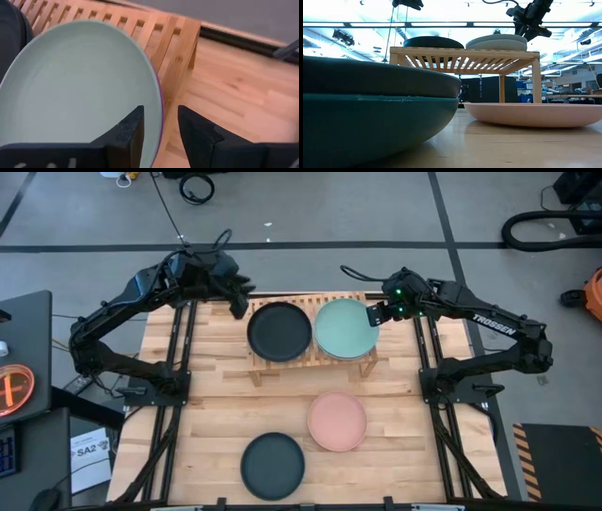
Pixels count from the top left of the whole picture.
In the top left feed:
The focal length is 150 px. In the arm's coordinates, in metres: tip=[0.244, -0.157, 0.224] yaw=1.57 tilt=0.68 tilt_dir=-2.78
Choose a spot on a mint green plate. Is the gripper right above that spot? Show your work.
Mint green plate: at (79, 89)
Spot straight below the gripper: (167, 113)
Error right in the image: about -0.105 m
Error up in the image: about 0.032 m
Image right, in the arm's axes = (cos(yaw), sin(yaw)) = (cos(1.57), sin(1.57)) = (0.001, 1.000)
Image up, in the arm's axes = (-sin(yaw), cos(yaw)) = (-1.000, 0.001)
Move = error right * image right + error up * image up = -0.105 * (0.001, 1.000) + 0.032 * (-1.000, 0.001) = (-0.032, -0.105) m
Target = tip + move = (0.244, -0.157) + (-0.032, -0.105) = (0.212, -0.262) m
Distance to move = sqrt((-0.032)^2 + (-0.105)^2) = 0.110 m
Lined up (within 0.02 m)? 0.110 >= 0.02, so no
